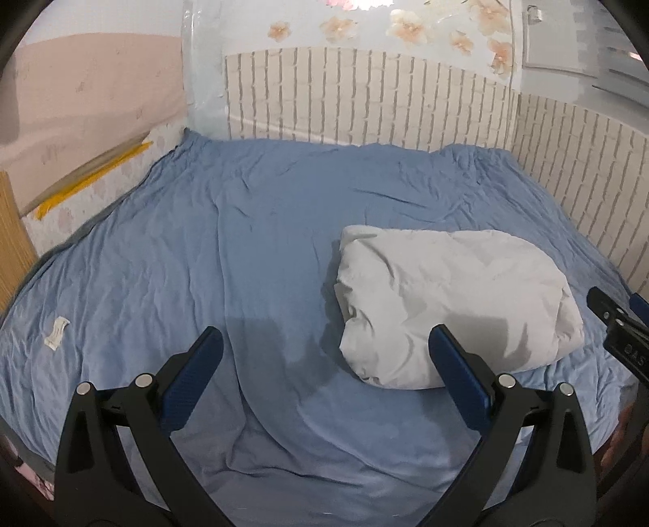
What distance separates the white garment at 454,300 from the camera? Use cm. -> 42.6cm, roughly.
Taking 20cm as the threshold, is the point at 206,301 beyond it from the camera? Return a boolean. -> True
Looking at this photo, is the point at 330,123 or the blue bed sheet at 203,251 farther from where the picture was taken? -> That would be the point at 330,123.
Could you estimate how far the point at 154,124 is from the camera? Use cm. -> Around 90.1cm.
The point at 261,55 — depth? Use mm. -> I'd estimate 1036mm.
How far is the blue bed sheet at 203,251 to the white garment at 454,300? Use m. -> It's about 0.569m.
